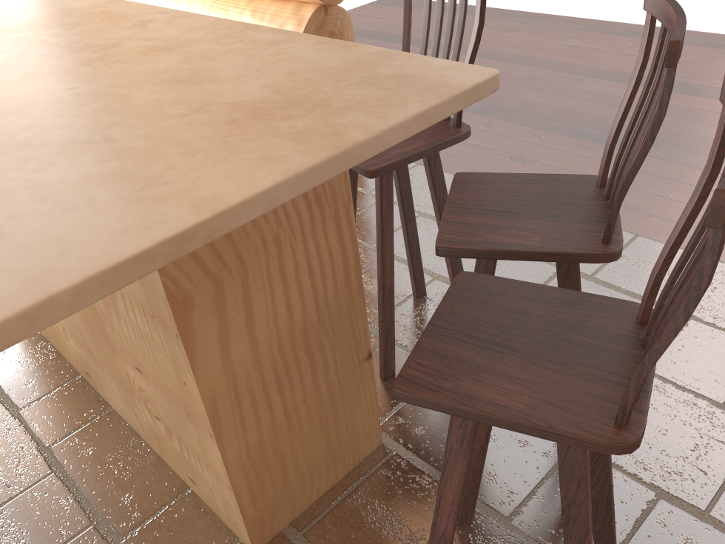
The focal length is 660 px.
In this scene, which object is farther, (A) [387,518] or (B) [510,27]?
(B) [510,27]

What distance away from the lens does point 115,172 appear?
3.63 ft

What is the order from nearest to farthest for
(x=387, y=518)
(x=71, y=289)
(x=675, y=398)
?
1. (x=71, y=289)
2. (x=387, y=518)
3. (x=675, y=398)

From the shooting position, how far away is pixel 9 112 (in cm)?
143

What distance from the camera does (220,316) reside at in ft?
4.86

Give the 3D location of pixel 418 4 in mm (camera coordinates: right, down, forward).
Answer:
(592, -2828, 6972)

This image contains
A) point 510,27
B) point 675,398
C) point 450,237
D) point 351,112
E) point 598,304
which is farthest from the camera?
point 510,27

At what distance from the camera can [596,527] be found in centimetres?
164

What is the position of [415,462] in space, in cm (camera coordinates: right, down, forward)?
(17, 61, 209)

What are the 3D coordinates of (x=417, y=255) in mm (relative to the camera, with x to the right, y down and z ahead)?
(223, -66, 2656)

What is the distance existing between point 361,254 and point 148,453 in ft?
4.42

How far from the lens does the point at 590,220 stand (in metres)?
1.58

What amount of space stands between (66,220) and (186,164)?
22 centimetres

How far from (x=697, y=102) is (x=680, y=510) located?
314cm

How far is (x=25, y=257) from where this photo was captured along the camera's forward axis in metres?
0.90

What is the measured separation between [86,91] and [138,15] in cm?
73

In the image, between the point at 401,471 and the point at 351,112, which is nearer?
the point at 351,112

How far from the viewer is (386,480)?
6.72 ft

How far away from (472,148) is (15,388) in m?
2.73

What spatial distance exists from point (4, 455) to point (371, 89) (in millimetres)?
1905

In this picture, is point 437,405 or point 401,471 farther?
point 401,471

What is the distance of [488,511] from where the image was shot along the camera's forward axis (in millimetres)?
1925

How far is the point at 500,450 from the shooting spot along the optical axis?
210 cm
